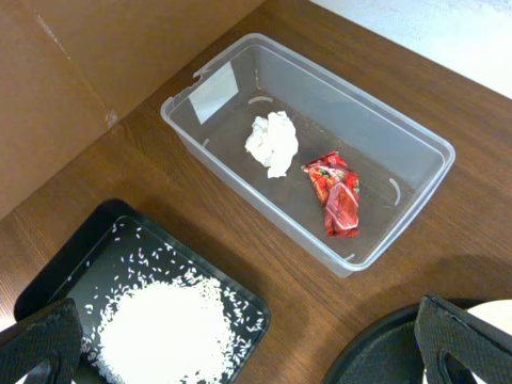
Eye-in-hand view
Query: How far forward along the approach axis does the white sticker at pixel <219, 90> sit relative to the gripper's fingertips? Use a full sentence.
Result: Depth-wise, along the approach, the white sticker at pixel <219, 90> lies in front of the fingers by 44.6 cm.
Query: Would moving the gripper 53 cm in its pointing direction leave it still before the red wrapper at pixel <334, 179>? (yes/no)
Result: no
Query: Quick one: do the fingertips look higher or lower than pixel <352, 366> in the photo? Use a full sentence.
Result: In the photo, the fingertips appear higher than pixel <352, 366>.
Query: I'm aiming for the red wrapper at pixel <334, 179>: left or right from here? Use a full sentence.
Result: To line up with the red wrapper at pixel <334, 179>, the gripper must shift right.
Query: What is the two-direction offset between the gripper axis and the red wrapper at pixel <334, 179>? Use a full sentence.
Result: Aligning the claw with the red wrapper at pixel <334, 179> in the end effector's frame takes 10.5 cm to the right and 11.0 cm down.
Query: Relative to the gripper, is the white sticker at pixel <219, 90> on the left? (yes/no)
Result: yes
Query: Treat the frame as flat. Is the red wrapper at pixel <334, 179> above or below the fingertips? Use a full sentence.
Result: The red wrapper at pixel <334, 179> appears above the fingertips in the frame.
